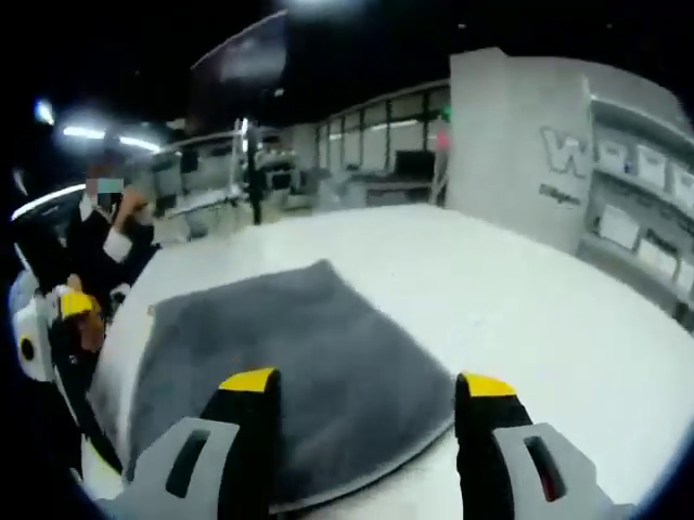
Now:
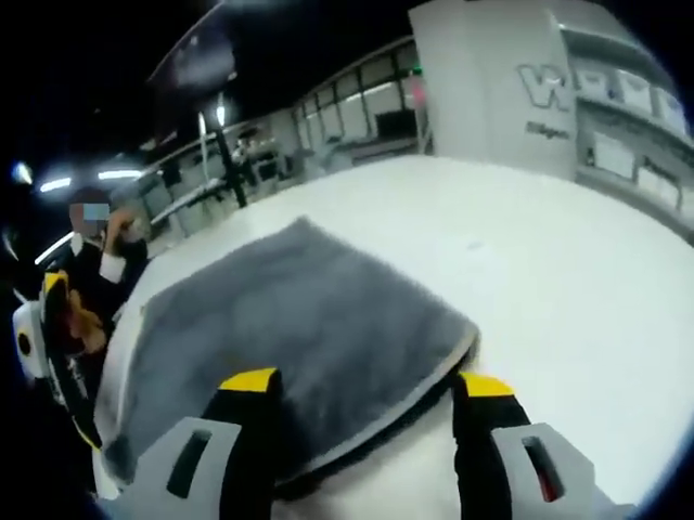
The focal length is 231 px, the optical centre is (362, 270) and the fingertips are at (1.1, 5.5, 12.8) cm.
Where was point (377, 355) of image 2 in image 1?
[382, 414]
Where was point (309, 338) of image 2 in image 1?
[319, 388]
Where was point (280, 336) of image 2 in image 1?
[291, 378]
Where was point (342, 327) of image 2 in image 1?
[351, 383]
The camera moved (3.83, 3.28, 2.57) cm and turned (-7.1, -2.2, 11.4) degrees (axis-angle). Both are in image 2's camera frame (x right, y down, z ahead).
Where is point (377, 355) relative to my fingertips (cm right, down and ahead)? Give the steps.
In image 1: (382, 414)
Lens distortion: too large to triangulate
Depth by eye ≈ 14.6 cm
Right of the camera ≈ 1.0 cm
Down from the camera ≈ 5.7 cm
From the fingertips = (right, down, depth) - fingertips = (1.0, 5.7, 14.6) - (1.1, 5.5, 12.8) = (-0.1, 0.2, 1.8) cm
Between the fingers? no
